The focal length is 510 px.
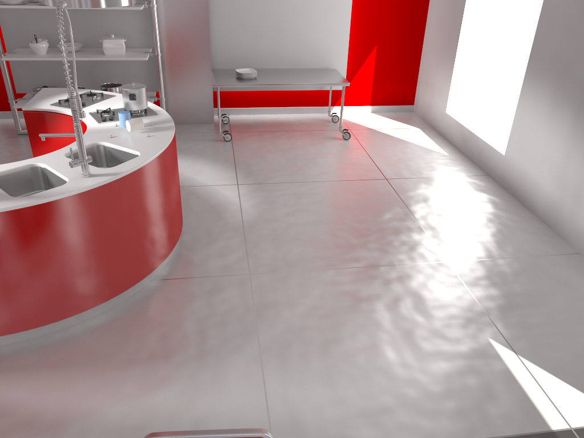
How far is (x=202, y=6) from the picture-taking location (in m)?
5.77

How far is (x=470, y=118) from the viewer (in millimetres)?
5993

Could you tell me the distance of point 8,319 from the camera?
283cm

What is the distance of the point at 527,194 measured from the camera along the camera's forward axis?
15.2ft

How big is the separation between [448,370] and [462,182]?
8.83 ft

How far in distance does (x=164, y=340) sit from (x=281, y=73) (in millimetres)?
3958

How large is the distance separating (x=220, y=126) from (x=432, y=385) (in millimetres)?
3965

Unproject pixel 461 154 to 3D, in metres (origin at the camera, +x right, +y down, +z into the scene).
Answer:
(1.94, -0.74, 5.79)

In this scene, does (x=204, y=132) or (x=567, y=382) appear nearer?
(x=567, y=382)

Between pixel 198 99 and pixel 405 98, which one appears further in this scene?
pixel 405 98

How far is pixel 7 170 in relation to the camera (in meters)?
2.95

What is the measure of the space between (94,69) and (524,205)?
4961 mm

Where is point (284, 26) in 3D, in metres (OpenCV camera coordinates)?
(-0.09, -2.31, 6.08)

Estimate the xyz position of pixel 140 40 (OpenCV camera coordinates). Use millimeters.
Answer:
(-1778, -2085, 5916)

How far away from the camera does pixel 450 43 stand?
5962mm

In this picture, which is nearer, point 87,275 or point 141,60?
point 87,275

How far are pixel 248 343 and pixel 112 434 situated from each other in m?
0.89

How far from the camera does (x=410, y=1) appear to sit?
21.1 ft

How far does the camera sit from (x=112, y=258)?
10.1 feet

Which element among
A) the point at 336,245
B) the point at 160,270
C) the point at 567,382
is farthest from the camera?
the point at 336,245

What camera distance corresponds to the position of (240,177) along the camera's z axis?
5.06 meters

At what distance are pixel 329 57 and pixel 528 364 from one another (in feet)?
14.9

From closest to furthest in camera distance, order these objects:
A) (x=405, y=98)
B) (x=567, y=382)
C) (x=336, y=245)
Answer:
(x=567, y=382) → (x=336, y=245) → (x=405, y=98)
